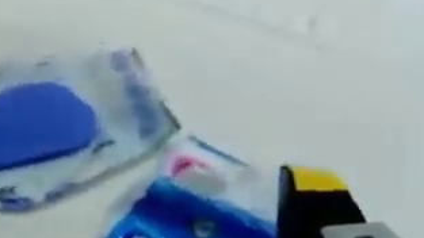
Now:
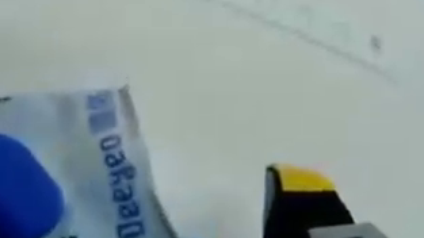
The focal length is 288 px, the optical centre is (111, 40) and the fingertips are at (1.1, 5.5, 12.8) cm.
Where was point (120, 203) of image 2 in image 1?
[139, 115]
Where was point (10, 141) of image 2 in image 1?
[54, 86]
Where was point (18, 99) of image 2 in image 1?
[54, 62]
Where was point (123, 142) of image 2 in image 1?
[138, 79]
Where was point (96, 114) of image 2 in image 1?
[116, 65]
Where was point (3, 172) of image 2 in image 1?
[48, 108]
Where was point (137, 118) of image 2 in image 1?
[146, 66]
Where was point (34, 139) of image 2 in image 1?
[73, 83]
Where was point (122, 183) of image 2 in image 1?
[140, 102]
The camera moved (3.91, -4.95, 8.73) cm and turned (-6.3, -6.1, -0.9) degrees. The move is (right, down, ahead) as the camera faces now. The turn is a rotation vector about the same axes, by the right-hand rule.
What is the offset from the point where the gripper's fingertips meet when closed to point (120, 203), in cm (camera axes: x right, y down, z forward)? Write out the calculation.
In image 1: (139, 115)
Lens distortion: too large to triangulate
Depth by eye: about 13.0 cm
Right of the camera: about 0.4 cm
Down from the camera: about 8.3 cm
Offset = (right, down, depth) - fingertips = (0.4, 8.3, 13.0) - (1.1, 5.5, 12.8) = (-0.7, 2.8, 0.2) cm
If I closed now, would that point be between the fingertips? no
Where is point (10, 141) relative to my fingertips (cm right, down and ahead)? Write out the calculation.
In image 1: (54, 86)
Lens distortion: too large to triangulate
Depth by eye: about 16.0 cm
Right of the camera: about -6.2 cm
Down from the camera: about 6.1 cm
Offset = (right, down, depth) - fingertips = (-6.2, 6.1, 16.0) - (1.1, 5.5, 12.8) = (-7.3, 0.6, 3.2) cm
If I closed now, would that point be between the fingertips? no
